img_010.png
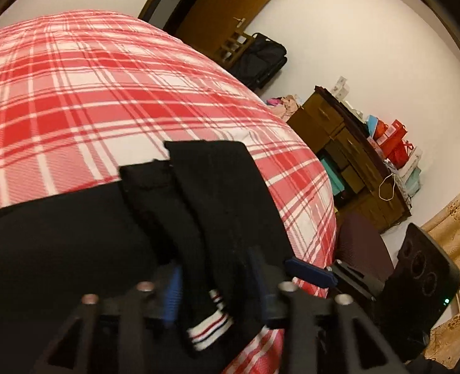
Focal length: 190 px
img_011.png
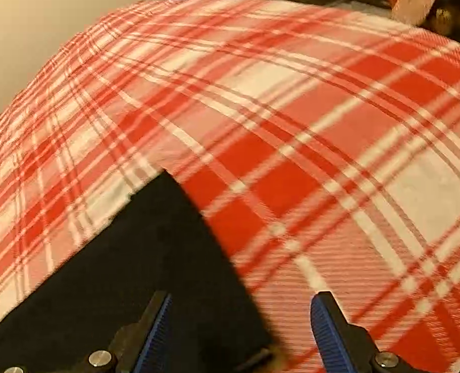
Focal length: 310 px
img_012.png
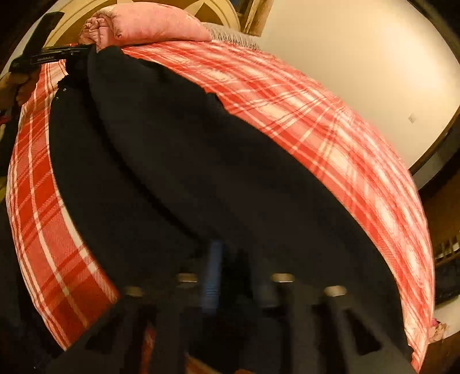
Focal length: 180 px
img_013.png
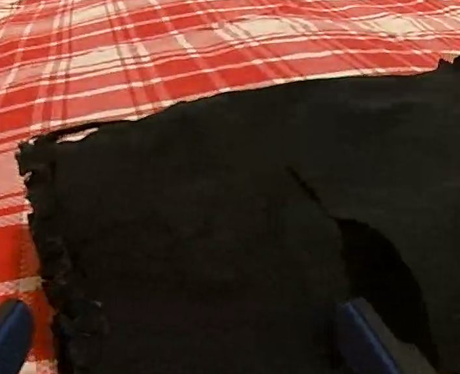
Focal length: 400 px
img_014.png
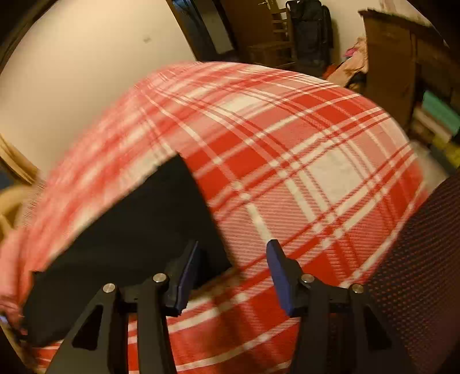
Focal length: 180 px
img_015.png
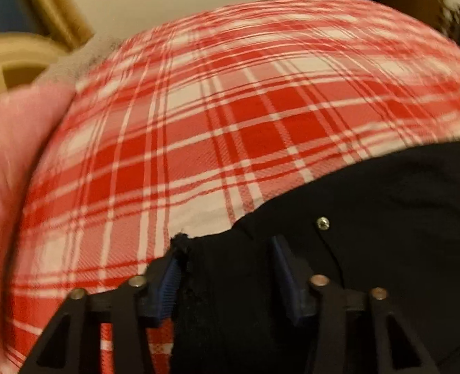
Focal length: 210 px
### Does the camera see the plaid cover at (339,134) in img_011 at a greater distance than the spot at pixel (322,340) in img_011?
yes

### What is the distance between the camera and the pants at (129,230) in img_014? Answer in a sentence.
I'd say 7.0 in.

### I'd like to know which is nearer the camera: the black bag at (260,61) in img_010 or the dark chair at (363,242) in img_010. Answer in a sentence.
The dark chair is in front.

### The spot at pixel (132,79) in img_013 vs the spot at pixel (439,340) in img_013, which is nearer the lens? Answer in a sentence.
I'd say the spot at pixel (439,340) in img_013.

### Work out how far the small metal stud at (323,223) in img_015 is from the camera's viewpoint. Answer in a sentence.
The camera is 4.4 in from the small metal stud at (323,223) in img_015.

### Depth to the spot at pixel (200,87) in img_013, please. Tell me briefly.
Around 10.4 in.

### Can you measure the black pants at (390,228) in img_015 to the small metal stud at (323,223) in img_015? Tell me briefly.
approx 1.8 in

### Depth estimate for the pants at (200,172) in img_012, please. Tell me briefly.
Maybe 6.2 in.

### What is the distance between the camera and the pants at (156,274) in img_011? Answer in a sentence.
I'd estimate 7.2 in.

